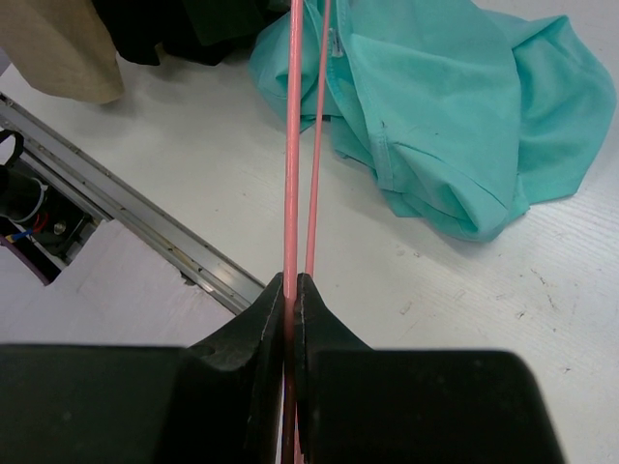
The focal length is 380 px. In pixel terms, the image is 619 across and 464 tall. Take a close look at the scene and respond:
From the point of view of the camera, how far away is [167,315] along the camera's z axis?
1.375 feet

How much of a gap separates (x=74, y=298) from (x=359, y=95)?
41.5cm

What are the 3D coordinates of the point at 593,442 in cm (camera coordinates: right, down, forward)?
(21.1, 15.2, 27.9)

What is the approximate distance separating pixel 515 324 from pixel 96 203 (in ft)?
1.712

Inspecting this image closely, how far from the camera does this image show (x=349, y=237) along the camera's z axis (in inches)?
15.12

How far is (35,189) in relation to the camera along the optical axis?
501 millimetres

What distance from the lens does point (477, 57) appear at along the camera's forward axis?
1.131 feet

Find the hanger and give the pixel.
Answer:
(292,145)

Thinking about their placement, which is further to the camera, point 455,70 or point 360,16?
point 360,16

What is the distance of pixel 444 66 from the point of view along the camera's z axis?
33.6cm

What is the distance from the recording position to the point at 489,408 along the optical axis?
0.099 feet

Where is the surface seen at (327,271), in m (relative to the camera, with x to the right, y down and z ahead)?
(0.018, 0.033, 0.381)

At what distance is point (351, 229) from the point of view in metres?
0.386

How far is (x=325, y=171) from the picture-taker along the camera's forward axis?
16.33 inches

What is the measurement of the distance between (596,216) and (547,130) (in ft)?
0.279

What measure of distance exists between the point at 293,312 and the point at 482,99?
0.307m

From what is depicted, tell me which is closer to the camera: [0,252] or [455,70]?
[455,70]

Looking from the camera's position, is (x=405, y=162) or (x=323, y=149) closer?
(x=405, y=162)
